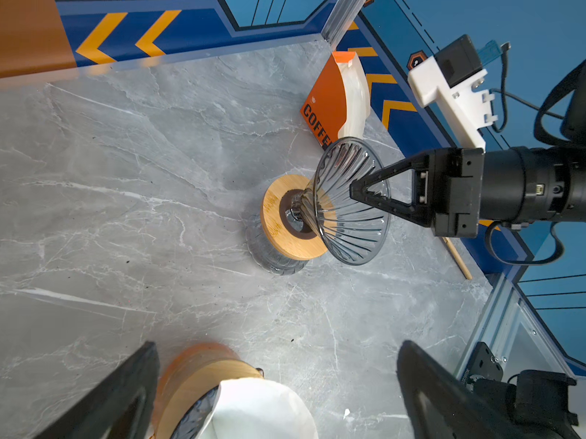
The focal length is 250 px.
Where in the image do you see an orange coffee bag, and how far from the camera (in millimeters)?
[329, 102], 435 millimeters

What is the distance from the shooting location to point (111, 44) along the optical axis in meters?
0.359

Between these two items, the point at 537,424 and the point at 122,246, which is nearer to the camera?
the point at 122,246

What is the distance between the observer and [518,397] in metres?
0.384

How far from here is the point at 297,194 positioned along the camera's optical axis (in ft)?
0.990

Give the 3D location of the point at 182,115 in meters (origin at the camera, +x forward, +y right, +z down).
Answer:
(0.384, -0.177, -0.157)

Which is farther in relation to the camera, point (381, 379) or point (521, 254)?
point (521, 254)

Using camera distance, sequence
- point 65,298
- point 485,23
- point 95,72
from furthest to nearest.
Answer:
point 485,23
point 95,72
point 65,298

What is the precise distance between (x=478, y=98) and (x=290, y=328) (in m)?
0.324

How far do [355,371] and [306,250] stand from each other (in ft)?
0.733

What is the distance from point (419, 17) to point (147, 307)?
72.7 cm

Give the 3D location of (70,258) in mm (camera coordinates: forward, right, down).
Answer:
(266, -253, 41)

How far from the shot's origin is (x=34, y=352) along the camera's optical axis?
0.232 meters

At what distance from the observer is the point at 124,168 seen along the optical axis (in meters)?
0.321

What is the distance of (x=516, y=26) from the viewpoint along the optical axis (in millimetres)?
462

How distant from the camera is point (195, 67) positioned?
0.423 metres

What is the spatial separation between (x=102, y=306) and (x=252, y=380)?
21.7 centimetres

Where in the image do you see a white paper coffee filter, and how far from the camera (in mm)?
[257,411], 193 mm

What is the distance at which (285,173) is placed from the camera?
441 millimetres

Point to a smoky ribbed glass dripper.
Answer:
[351,205]
